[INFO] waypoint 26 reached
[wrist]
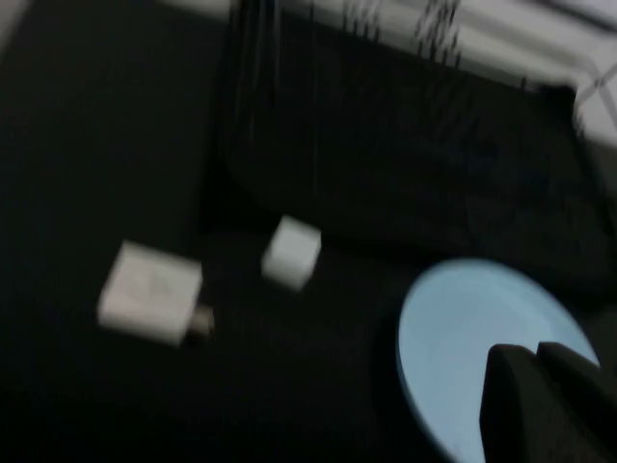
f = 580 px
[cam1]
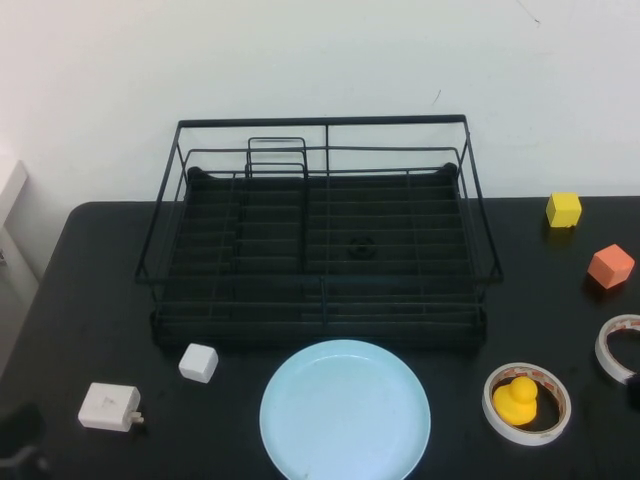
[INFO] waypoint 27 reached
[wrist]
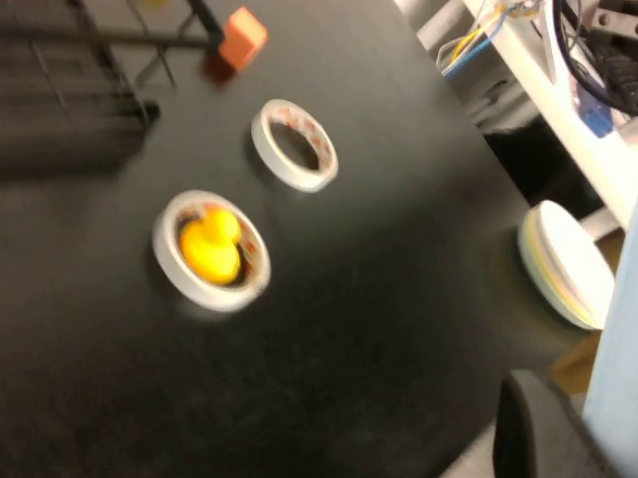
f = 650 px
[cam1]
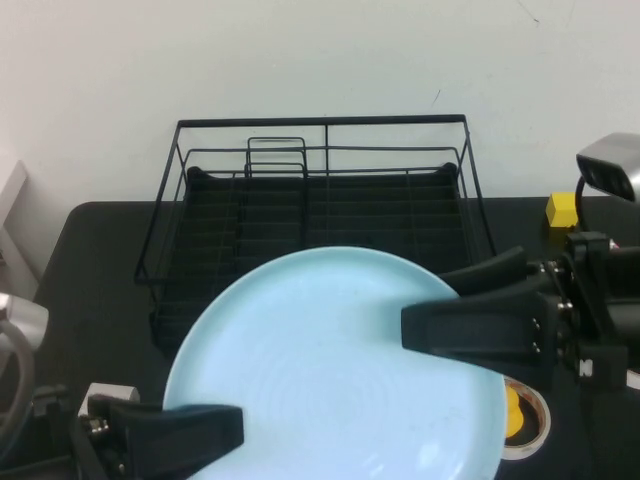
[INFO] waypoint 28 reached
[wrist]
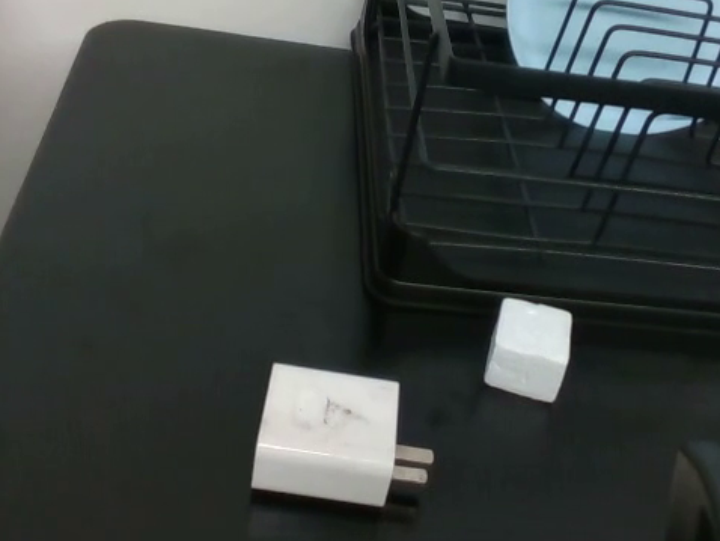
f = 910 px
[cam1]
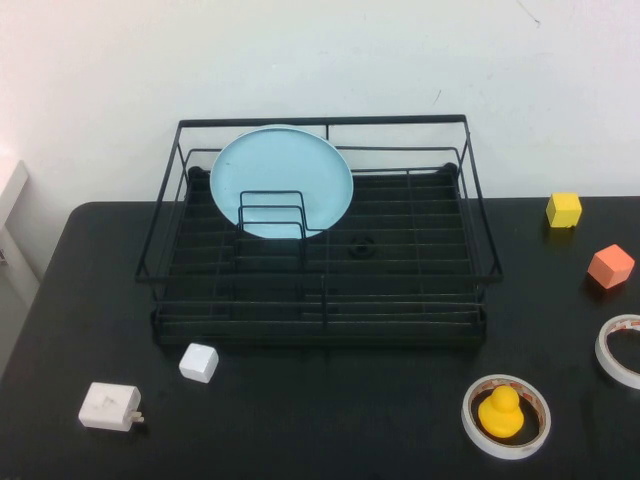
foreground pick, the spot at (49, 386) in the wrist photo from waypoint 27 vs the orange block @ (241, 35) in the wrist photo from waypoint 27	The spot at (49, 386) in the wrist photo from waypoint 27
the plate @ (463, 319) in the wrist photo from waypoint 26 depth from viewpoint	51.1 cm
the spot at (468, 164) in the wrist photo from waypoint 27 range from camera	96.5 cm
